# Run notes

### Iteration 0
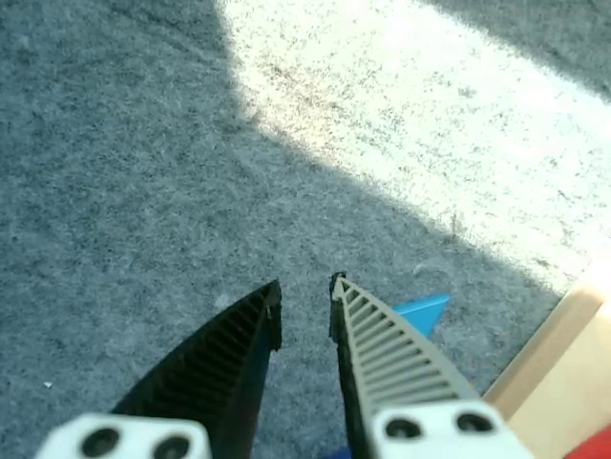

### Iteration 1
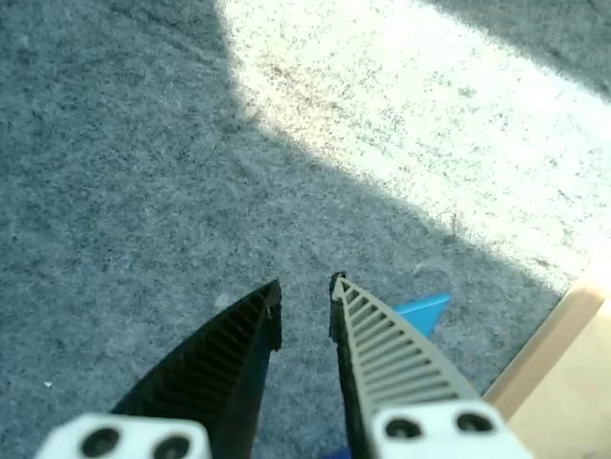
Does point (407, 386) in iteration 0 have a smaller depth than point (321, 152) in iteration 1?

yep

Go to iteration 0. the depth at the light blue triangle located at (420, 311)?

roughly 171 millimeters

